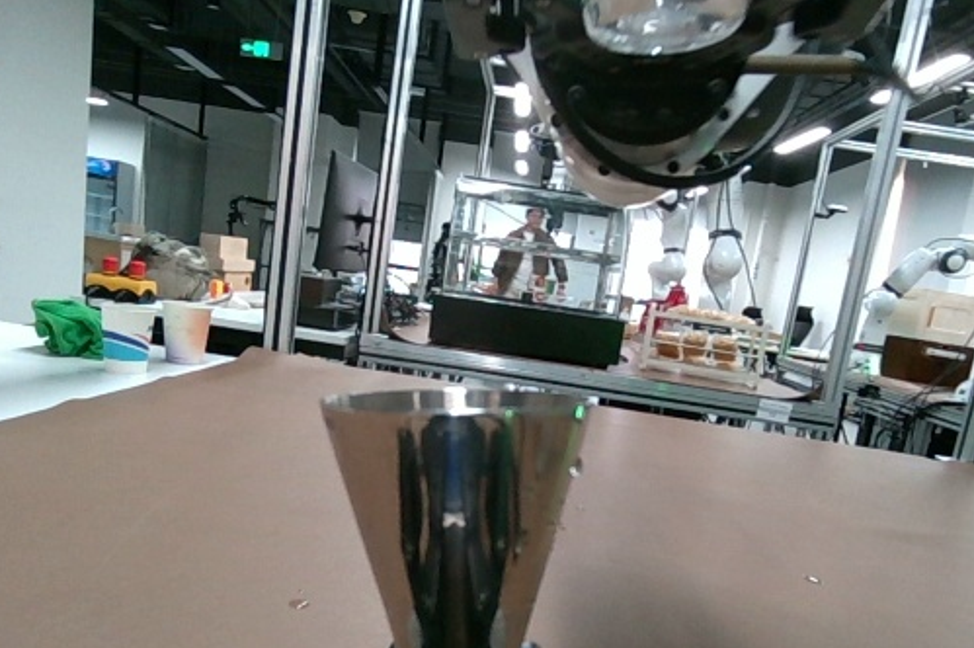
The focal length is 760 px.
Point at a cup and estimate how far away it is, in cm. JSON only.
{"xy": [125, 321], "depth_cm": 98.4}
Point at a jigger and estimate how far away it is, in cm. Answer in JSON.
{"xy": [455, 475], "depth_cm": 11.1}
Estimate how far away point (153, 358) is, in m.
1.115
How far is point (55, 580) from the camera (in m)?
0.380
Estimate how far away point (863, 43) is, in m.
0.301
